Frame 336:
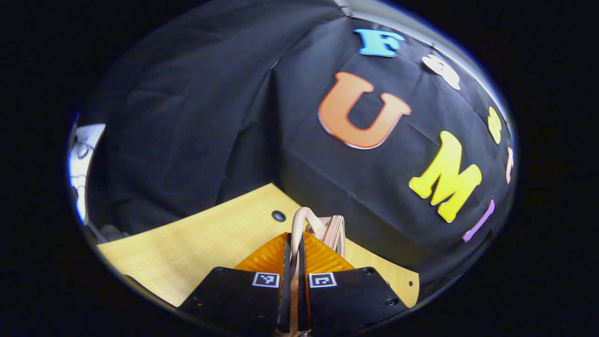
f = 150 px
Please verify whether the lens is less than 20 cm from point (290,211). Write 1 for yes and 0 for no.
0
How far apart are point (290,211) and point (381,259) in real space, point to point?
Approximately 50.3 cm.
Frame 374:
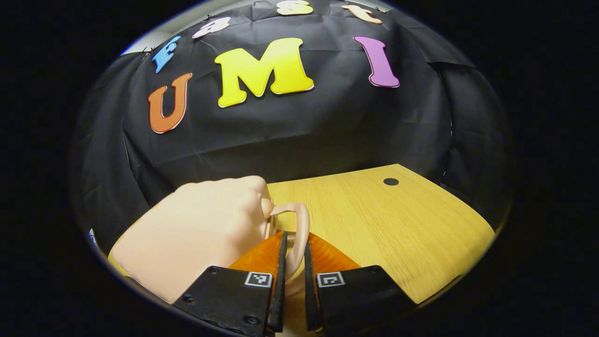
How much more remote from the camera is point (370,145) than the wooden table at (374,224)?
24.9 cm.
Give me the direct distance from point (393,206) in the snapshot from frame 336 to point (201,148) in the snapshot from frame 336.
~76.5 cm
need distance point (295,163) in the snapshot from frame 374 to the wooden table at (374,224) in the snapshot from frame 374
Somewhere around 35.7 cm.
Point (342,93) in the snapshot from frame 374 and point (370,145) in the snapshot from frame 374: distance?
About 24.5 cm apart.
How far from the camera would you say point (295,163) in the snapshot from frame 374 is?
Depth: 53.5 cm.
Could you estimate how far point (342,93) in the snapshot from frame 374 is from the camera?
Looks like 43.9 cm.
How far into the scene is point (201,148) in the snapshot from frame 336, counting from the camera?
49.0 cm, roughly.
